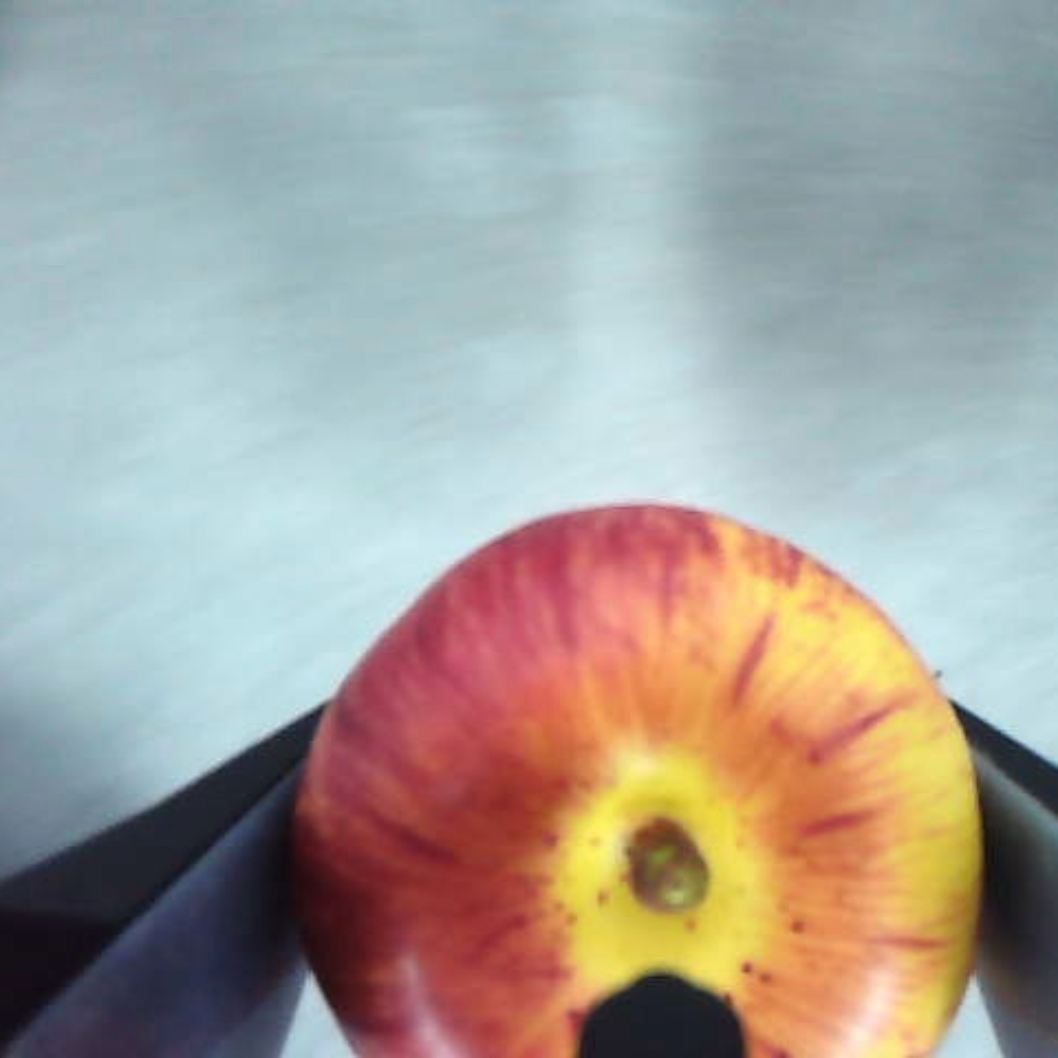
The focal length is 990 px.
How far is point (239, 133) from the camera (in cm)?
22.6
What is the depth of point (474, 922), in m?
0.085
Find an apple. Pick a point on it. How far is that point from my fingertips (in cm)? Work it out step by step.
Where the fingertips would meet: pixel (647, 717), depth ≈ 13.4 cm
Apple: pixel (642, 748), depth ≈ 8.7 cm
Forward = object depth − fingertip depth = 8.7 − 13.4 = -4.7 cm
Right of the fingertips ≈ 0.0 cm
Down from the fingertips ≈ -0.6 cm
Total distance = √(forward² + right² + down²) = √((-4.7)² + 0.0² + (-0.6)²) = 4.7 cm
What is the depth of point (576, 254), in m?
0.225
